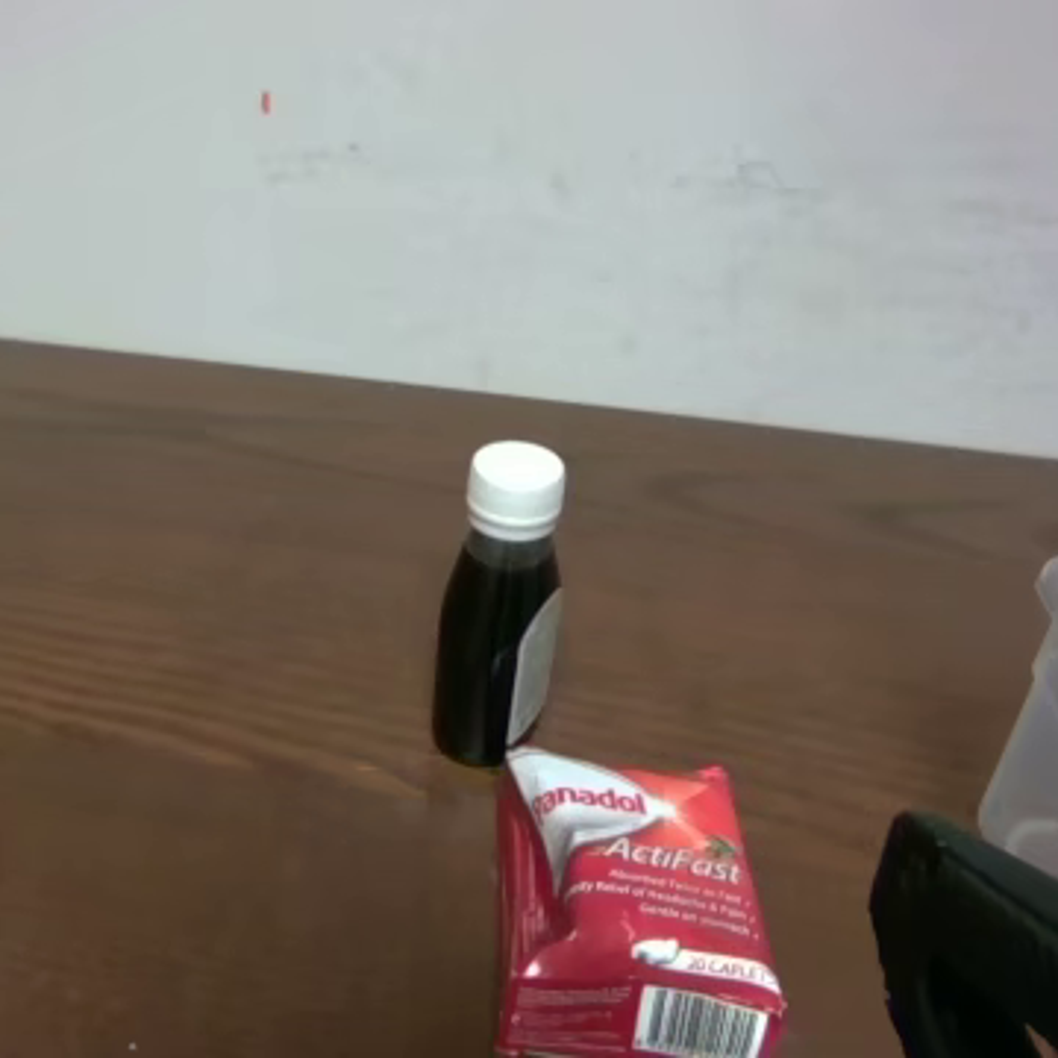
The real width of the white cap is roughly 3 cm.
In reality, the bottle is 4 cm wide.
